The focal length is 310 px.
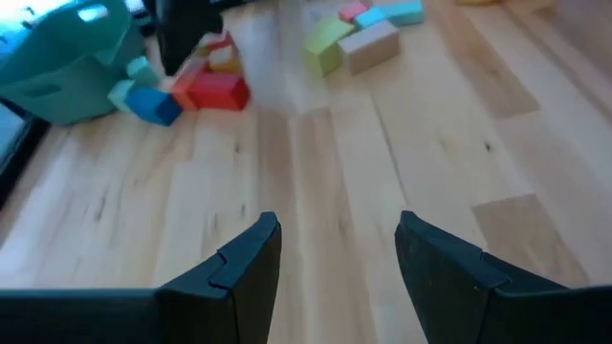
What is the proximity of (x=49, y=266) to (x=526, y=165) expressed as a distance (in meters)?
0.434

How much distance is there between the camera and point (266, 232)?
0.287 feet

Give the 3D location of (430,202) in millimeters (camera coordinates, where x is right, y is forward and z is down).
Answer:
(95, 240, 21)

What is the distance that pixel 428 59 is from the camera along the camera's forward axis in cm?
33.2

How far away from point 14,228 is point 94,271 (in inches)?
5.73

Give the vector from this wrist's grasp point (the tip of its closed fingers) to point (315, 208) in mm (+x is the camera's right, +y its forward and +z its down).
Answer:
(-5, 152, 10)

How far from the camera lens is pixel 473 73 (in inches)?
12.02

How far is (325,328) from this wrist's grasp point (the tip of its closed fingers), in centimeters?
12.8

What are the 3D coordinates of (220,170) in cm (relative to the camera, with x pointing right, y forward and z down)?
(-8.9, 31.4, -0.4)

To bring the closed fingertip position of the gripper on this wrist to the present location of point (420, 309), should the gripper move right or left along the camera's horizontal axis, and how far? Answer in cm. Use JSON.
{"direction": "right", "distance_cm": 2.1}

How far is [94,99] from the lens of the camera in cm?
40.2

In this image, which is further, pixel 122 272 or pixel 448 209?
pixel 122 272

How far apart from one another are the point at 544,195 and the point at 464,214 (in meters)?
0.058

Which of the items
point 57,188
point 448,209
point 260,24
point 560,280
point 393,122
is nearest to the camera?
point 560,280

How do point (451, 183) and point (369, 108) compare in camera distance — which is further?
point (369, 108)

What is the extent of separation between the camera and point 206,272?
6.5cm

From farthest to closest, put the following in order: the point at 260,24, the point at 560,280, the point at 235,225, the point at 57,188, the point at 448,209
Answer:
the point at 260,24
the point at 57,188
the point at 235,225
the point at 448,209
the point at 560,280

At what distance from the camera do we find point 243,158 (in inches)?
12.46

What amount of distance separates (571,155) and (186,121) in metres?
0.378

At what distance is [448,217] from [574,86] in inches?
6.79

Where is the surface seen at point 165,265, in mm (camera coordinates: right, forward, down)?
(-123, 266, 78)

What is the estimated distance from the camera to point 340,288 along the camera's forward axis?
219 millimetres

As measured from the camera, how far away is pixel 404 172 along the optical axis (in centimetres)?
26.1

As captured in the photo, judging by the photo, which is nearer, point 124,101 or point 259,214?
point 259,214

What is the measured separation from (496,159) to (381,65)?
163mm

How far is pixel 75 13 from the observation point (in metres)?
0.486

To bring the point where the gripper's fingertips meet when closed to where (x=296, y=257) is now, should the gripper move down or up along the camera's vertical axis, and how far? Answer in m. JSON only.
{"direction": "down", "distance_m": 0.045}
